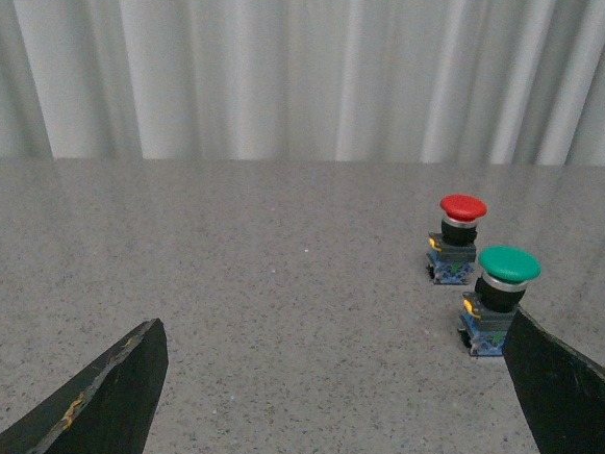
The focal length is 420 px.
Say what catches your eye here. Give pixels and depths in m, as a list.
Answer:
- green button [499, 310]: 0.288 m

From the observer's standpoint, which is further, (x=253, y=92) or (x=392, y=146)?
(x=392, y=146)

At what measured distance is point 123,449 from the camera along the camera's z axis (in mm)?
78

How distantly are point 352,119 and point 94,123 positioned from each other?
0.422 metres

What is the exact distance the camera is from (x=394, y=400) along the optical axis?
0.870 ft

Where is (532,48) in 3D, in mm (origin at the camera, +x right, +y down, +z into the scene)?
(334, -259, 616)

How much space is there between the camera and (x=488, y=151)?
701 millimetres

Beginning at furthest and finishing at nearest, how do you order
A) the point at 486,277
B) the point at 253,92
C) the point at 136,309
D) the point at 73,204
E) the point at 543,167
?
the point at 543,167 > the point at 253,92 > the point at 73,204 > the point at 136,309 > the point at 486,277

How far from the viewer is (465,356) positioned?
302mm

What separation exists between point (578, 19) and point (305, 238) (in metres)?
0.530

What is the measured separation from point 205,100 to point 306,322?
1.546ft

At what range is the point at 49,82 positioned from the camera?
2.066 ft

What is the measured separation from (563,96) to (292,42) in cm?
42.7

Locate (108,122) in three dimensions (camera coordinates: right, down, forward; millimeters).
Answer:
(-325, -176, 692)

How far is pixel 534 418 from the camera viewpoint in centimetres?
8.9

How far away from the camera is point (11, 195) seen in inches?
21.58

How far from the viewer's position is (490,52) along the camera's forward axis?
0.645m

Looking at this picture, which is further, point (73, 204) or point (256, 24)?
point (256, 24)
